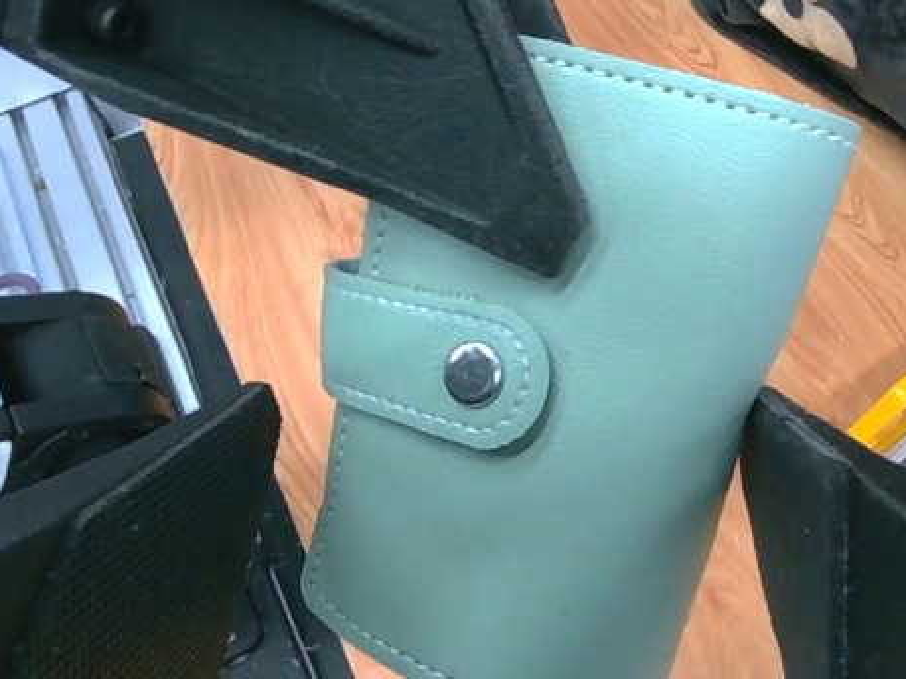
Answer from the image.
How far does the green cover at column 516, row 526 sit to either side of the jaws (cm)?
0.2cm right
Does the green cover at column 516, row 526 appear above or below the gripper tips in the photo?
Below
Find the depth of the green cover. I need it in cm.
Roughly 13.0cm
